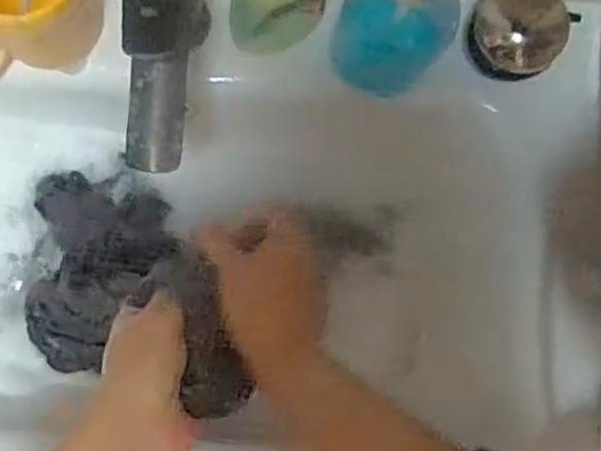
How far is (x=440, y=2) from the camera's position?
21.26 inches

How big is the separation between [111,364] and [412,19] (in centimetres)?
33.3

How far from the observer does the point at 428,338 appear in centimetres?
68.2

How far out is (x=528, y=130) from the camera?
64.3 centimetres

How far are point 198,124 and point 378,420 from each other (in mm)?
348

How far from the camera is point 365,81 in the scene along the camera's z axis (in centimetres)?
57.8

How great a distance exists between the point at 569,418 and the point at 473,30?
0.314 metres

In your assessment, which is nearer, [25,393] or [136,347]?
[136,347]

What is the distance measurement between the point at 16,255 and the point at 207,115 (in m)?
0.217

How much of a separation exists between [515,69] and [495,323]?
0.693ft

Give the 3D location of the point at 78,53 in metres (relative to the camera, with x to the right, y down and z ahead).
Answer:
(-0.187, -0.144, 0.599)

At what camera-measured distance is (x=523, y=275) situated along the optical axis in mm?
617

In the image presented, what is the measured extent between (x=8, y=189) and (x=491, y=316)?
0.446 m

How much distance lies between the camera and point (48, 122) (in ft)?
2.140

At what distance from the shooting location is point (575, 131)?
634mm

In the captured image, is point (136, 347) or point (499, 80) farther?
point (499, 80)

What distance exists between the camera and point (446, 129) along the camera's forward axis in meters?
0.658

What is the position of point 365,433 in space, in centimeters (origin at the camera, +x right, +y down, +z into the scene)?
(3.4, 11.2, 39.1)

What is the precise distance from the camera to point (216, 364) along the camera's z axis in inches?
16.61

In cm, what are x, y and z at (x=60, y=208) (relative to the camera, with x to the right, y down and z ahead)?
(-21.8, -1.5, 63.9)
